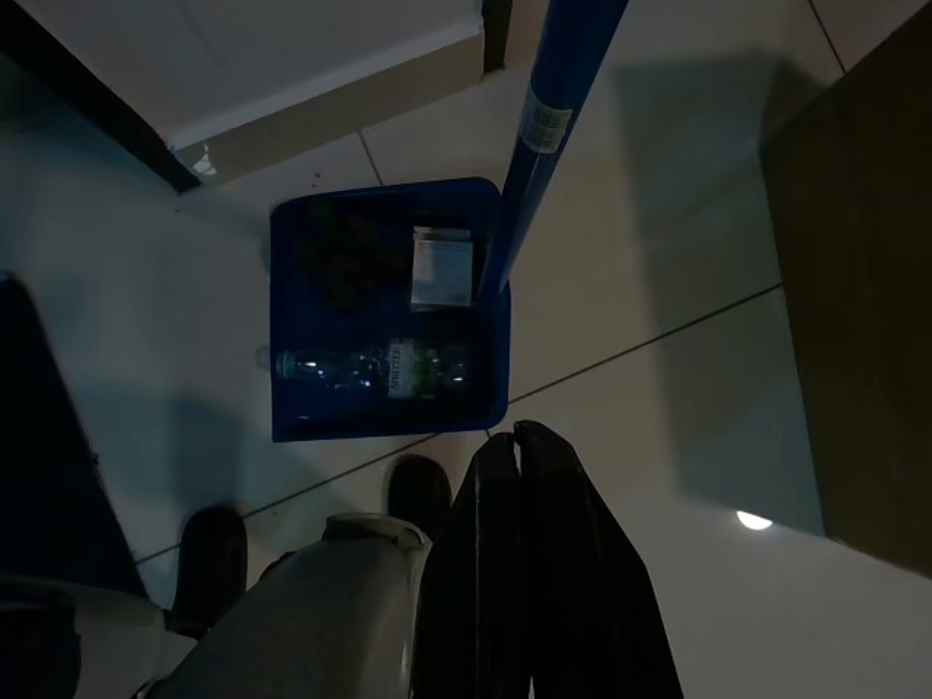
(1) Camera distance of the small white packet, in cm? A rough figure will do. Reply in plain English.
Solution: Depth: 65 centimetres.
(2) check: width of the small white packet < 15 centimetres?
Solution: Yes
